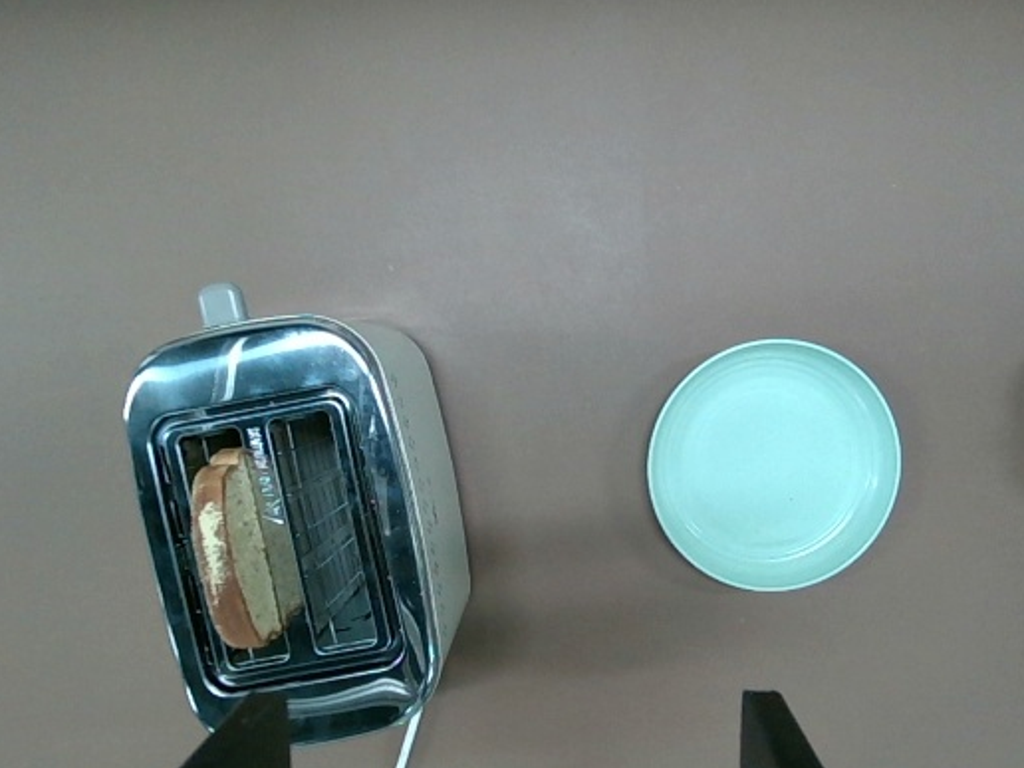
To reach the pale green plate located at [772, 453], which way would the toaster need to slide across the image, right or left?
=> right
Does the pale green plate located at [772, 453] have a width smaller than 0.12 m?
=> no
